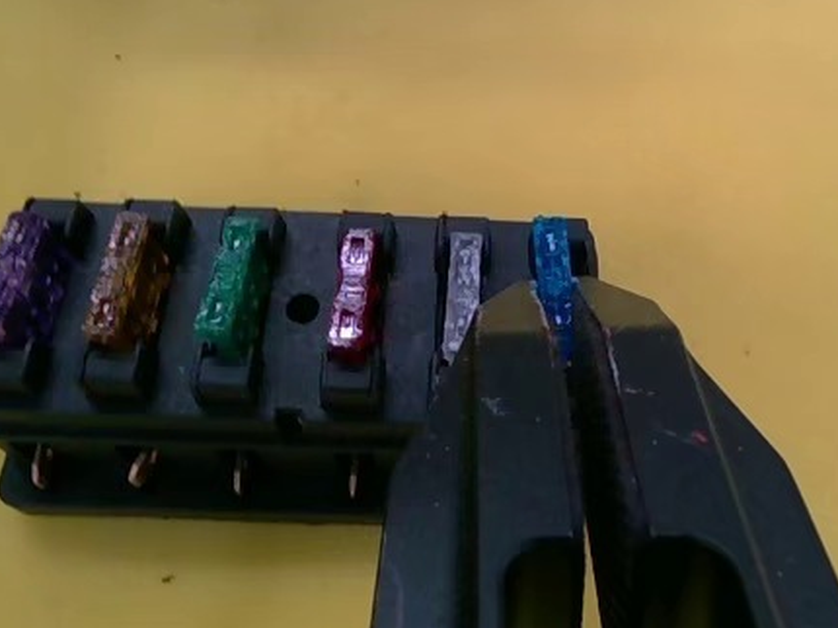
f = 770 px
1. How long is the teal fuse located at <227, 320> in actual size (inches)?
0.8
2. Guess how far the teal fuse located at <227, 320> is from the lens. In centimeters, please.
10.6
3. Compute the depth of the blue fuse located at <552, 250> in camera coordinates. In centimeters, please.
11.4
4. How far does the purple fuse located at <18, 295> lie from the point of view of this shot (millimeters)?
110
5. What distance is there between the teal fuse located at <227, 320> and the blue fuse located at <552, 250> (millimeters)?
48
